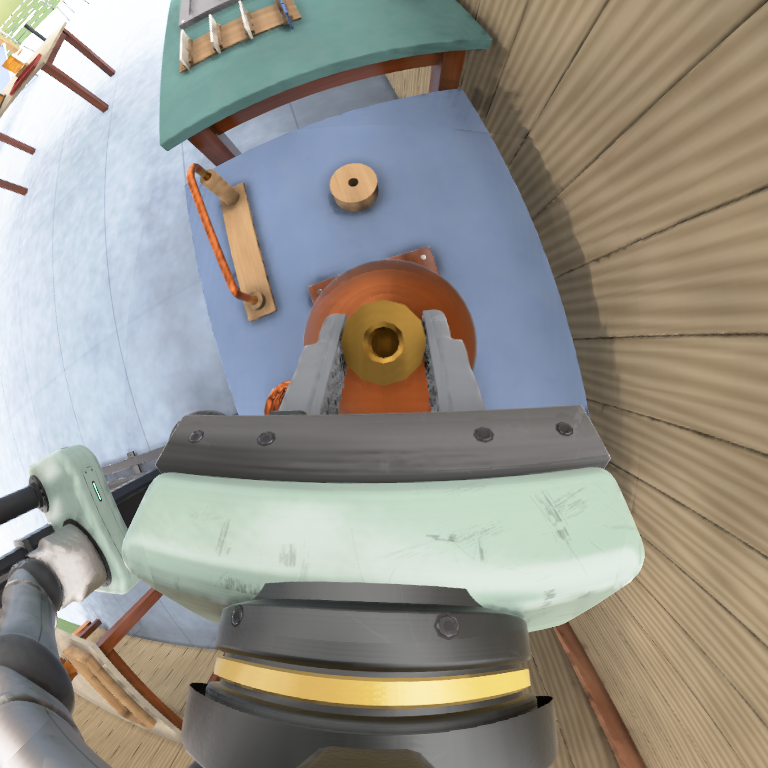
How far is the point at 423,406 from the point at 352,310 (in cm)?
6.9

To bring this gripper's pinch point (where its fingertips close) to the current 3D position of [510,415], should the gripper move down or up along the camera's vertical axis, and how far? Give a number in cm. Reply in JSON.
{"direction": "down", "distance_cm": 3.5}

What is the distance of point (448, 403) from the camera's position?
0.329 feet

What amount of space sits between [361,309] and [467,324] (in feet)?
0.28

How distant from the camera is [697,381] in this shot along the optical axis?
0.30 m

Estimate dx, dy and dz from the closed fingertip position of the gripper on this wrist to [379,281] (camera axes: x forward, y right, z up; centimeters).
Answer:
(2.1, -0.3, 3.2)

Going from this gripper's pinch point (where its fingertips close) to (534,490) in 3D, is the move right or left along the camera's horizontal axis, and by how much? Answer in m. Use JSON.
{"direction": "right", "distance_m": 0.029}

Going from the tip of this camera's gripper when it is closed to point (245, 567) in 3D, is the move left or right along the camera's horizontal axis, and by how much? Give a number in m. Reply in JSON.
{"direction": "left", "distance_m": 0.025}

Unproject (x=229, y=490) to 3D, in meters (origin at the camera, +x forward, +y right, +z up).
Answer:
(0.061, -0.032, -0.022)

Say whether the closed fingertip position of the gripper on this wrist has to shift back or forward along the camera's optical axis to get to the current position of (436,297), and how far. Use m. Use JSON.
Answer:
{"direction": "forward", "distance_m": 0.023}

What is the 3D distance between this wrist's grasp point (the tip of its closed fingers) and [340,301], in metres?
0.04

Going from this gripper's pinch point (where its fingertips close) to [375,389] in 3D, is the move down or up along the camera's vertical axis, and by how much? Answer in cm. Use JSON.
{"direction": "down", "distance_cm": 3.0}

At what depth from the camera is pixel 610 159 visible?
31.0 centimetres

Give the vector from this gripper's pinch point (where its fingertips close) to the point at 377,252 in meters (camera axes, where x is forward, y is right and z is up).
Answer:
(0.309, -0.010, 0.171)

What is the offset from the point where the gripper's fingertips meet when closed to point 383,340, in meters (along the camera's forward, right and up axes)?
(-0.008, -0.001, -0.007)

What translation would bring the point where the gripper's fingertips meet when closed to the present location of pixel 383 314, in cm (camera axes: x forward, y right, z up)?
(-2.7, -0.1, 0.2)

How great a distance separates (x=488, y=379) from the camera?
1.582 ft

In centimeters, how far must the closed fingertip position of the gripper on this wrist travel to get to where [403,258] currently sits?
33.4

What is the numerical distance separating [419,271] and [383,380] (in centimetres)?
9.0

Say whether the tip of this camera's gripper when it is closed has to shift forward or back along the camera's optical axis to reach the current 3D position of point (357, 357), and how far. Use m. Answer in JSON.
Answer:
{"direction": "back", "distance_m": 0.025}
